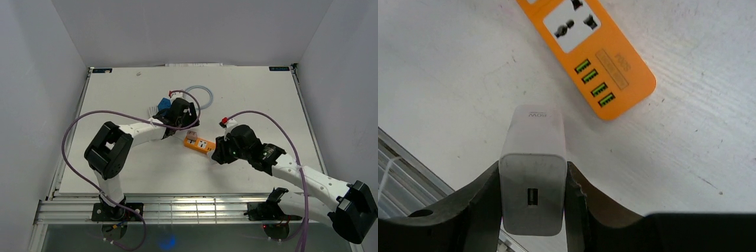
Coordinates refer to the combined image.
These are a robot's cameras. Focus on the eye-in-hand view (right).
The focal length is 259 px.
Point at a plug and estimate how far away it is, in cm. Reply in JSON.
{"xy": [533, 167], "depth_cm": 11.8}
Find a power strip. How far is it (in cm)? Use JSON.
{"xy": [580, 50], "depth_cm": 19.3}
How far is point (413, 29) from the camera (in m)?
0.280
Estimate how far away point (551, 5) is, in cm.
19.7
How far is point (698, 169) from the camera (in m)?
0.203
